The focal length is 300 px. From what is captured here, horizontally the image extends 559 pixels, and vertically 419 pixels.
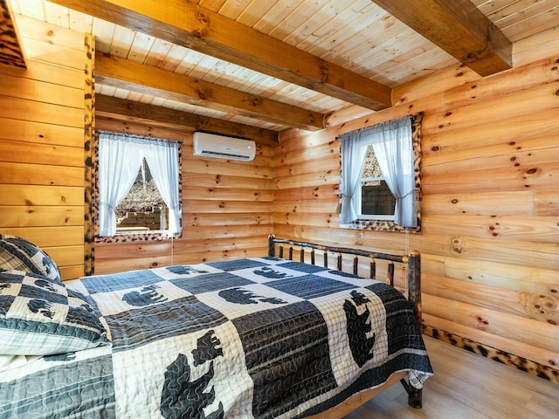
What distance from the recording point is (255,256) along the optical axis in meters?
4.55

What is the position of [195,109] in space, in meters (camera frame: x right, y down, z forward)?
(-1.02, -1.21, 3.61)

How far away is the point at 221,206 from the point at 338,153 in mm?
1757

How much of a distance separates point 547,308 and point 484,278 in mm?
405

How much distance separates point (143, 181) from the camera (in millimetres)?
3668

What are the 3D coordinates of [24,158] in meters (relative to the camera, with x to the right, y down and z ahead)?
(-1.62, -0.32, 1.89)

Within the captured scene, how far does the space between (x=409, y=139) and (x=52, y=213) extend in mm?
2972

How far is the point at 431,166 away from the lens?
107 inches

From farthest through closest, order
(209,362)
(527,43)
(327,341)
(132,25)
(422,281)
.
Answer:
(422,281), (527,43), (132,25), (327,341), (209,362)

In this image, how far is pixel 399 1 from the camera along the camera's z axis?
1.49 meters

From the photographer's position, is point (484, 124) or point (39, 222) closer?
point (39, 222)

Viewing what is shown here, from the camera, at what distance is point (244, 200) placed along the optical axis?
4441 mm

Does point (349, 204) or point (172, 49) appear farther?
point (349, 204)

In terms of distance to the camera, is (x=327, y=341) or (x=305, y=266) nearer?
(x=327, y=341)

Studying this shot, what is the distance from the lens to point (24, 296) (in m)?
1.02

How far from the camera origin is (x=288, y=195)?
173 inches

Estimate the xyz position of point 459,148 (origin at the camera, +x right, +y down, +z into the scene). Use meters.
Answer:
(1.54, -0.52, 2.54)

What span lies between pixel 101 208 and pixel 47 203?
140 cm

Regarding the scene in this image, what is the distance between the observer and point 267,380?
1161 millimetres

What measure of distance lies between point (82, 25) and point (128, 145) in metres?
1.63

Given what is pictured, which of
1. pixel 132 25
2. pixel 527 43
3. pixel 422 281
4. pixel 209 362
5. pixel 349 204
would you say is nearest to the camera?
pixel 209 362

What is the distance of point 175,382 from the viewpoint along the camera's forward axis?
988 mm

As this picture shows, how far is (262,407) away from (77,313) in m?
0.76
